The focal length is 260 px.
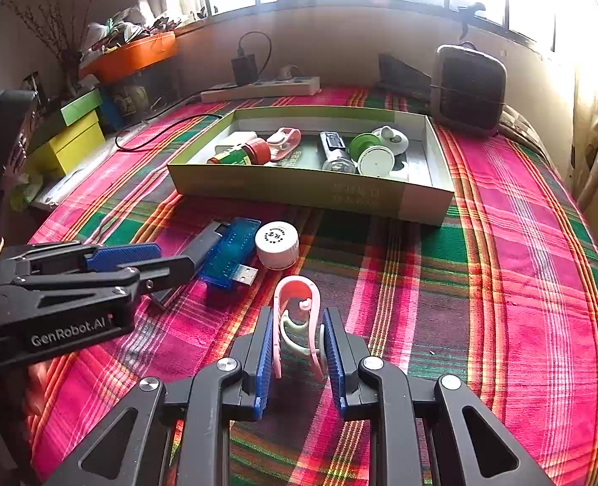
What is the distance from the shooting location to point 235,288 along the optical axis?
159mm

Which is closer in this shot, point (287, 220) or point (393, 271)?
point (393, 271)

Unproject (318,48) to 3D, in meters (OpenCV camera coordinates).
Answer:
(0.043, -0.430, 0.450)

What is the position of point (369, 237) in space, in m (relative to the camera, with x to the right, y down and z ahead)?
(0.050, -0.004, 0.179)

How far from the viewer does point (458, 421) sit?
0.150 feet

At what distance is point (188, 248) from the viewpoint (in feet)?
0.571

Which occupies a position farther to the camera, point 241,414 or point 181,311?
point 181,311

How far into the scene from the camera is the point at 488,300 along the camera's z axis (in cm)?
13.3

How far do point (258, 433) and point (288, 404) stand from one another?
2.2cm

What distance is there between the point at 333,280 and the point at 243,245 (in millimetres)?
62

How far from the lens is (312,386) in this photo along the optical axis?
0.114m

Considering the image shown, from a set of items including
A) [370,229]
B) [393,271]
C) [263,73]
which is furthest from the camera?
[263,73]

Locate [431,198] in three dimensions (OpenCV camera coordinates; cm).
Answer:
(9.4, -3.2, 16.4)

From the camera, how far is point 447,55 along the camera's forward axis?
24.4 cm

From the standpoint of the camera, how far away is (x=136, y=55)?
383mm

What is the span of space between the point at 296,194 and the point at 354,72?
45.1 cm

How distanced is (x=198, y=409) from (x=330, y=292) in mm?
109

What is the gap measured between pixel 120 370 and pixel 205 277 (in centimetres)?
8.7

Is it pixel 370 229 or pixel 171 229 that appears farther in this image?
pixel 171 229

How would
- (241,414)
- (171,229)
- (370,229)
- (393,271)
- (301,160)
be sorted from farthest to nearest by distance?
(301,160), (171,229), (370,229), (393,271), (241,414)

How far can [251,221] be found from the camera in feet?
0.587

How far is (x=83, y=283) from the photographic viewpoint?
83 mm

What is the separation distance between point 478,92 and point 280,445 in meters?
0.437
